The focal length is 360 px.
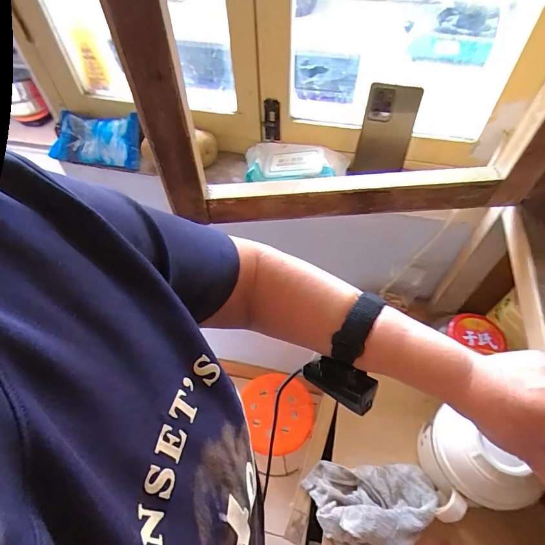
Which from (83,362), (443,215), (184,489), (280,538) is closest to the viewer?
(83,362)

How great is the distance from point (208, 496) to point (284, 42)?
1.678ft

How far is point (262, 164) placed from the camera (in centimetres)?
59.0

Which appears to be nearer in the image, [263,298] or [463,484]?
[263,298]

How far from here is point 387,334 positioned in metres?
0.306

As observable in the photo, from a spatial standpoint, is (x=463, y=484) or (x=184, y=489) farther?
(x=463, y=484)

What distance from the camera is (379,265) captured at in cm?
66.7

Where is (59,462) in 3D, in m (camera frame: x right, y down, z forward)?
(-0.091, 0.081, 0.155)

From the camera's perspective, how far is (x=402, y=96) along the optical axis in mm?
544

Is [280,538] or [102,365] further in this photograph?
[280,538]

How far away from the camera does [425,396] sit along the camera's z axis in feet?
2.017

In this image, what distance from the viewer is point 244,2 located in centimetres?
46.4

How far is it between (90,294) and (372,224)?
481 mm

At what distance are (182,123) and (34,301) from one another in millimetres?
216

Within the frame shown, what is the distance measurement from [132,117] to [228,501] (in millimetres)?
626

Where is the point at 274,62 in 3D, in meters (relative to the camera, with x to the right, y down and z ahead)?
(0.003, -0.293, 0.505)

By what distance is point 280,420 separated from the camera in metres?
1.073

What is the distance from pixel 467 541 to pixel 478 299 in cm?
44.7

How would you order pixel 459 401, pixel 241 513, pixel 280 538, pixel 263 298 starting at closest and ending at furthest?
pixel 241 513
pixel 459 401
pixel 263 298
pixel 280 538

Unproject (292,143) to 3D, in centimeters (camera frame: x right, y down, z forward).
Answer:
(3.3, -21.7, 61.0)

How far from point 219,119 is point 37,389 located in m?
0.562

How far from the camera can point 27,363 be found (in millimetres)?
164

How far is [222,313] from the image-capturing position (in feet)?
1.160
